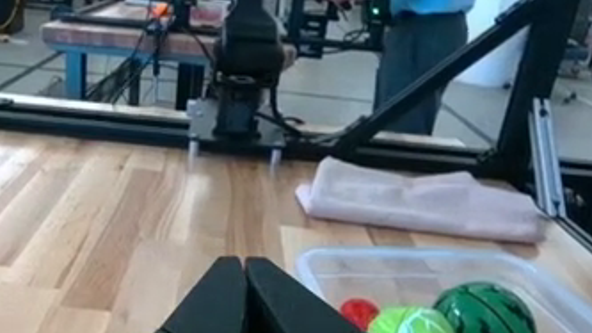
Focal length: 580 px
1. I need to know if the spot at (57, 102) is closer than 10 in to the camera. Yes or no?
No.
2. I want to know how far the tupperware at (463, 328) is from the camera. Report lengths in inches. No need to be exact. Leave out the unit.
14
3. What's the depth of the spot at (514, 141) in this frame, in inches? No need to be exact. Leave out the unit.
32
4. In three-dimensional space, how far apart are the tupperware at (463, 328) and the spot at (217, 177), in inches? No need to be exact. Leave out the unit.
15
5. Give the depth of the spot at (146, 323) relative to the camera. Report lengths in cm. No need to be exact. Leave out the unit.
38
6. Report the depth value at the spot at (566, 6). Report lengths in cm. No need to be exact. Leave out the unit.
75
